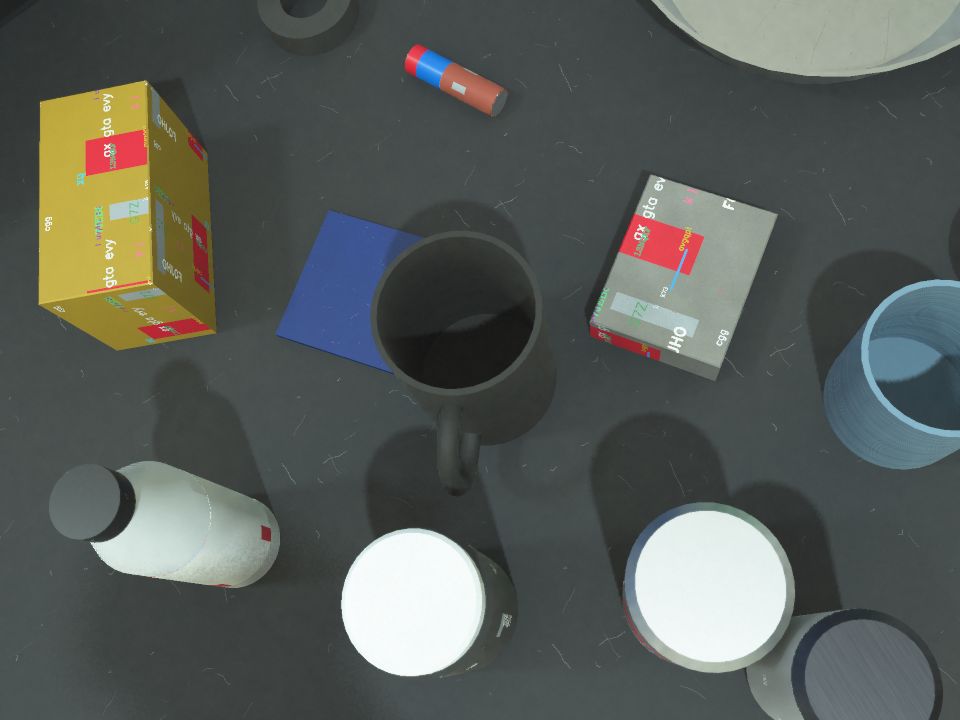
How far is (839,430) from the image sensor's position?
0.494 m

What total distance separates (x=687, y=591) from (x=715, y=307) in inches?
7.09

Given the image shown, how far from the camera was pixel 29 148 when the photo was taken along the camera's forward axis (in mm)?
623

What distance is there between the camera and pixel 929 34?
556 mm

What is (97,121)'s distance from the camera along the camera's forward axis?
52.0cm

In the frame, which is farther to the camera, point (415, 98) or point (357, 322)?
point (415, 98)

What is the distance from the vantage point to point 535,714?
483 mm

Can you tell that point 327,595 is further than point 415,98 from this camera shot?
No

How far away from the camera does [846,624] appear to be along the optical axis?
35.2 cm

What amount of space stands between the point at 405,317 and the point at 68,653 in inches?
10.50

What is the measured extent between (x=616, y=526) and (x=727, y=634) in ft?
0.459

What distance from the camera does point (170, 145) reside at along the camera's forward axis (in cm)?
54.4

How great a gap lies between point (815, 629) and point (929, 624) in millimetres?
154

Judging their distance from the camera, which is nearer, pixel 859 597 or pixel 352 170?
pixel 859 597

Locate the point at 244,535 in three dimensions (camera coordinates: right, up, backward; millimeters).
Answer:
(-118, -88, -475)

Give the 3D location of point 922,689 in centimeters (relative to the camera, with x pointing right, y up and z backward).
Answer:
(15.9, -11.9, -34.2)

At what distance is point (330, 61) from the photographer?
611 mm
